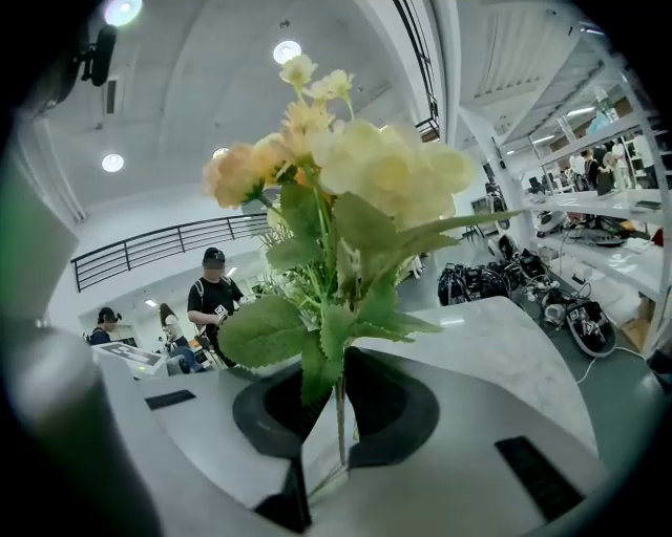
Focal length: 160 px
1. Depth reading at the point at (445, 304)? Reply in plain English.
1.47 meters or so.
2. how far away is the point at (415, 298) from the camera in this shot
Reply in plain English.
Looks like 2.24 meters.
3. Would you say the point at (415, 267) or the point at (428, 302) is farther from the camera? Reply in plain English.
The point at (415, 267).
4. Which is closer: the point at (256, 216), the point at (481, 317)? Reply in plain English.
That would be the point at (481, 317).
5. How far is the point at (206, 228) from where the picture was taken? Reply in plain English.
Approximately 3.82 meters.
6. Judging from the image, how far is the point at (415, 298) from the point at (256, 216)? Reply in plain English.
~5.73 meters
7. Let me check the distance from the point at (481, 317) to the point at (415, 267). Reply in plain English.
Around 2.84 meters, point to point.
